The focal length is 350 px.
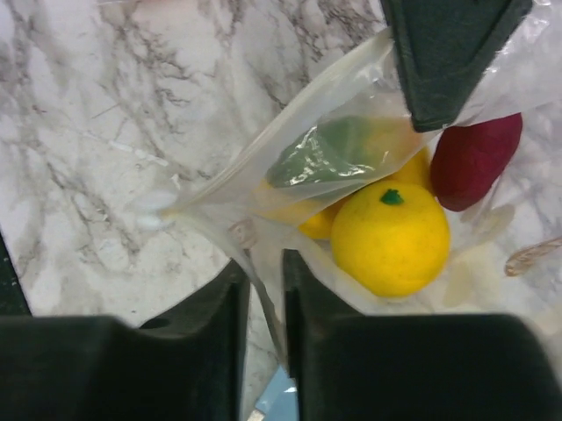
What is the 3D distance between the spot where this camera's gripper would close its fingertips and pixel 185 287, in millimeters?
206

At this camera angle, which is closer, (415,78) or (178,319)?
(178,319)

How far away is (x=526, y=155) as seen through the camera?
13.37 inches

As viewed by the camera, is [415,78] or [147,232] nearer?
[415,78]

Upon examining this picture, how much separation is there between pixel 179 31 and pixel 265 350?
0.325 m

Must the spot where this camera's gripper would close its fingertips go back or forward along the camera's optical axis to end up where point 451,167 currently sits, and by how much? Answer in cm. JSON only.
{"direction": "forward", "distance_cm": 8.2}

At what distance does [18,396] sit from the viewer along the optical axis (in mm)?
30

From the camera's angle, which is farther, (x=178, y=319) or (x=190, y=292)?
(x=190, y=292)

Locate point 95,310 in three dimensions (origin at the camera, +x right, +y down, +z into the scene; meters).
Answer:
(-0.179, 0.094, 0.327)

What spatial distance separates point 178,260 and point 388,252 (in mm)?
203

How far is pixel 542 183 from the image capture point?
1.108ft

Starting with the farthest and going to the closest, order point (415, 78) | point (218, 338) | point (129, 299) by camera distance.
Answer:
point (129, 299), point (415, 78), point (218, 338)

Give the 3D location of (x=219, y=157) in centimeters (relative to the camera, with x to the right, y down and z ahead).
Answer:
(-6.2, -5.3, 33.7)

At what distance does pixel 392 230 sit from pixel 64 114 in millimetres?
328

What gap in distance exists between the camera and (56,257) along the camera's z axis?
13.00 inches

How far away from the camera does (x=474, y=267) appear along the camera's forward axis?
1.089ft

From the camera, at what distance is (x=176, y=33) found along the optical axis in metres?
0.344

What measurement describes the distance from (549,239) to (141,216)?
0.398 m

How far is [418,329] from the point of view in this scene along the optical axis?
3.4cm

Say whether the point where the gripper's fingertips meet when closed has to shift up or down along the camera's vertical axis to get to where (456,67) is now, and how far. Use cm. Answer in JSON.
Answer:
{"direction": "up", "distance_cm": 6.0}

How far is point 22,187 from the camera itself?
0.334m

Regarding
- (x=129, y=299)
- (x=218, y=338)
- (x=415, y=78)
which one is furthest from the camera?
(x=129, y=299)

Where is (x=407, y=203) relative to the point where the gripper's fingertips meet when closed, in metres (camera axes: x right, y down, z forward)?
(0.086, -0.023, 0.071)

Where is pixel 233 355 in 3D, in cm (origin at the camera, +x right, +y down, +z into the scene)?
(-1.2, 3.4, 8.3)

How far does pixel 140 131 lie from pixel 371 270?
0.843 feet

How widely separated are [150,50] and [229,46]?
0.079 metres

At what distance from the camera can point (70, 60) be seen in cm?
34.2
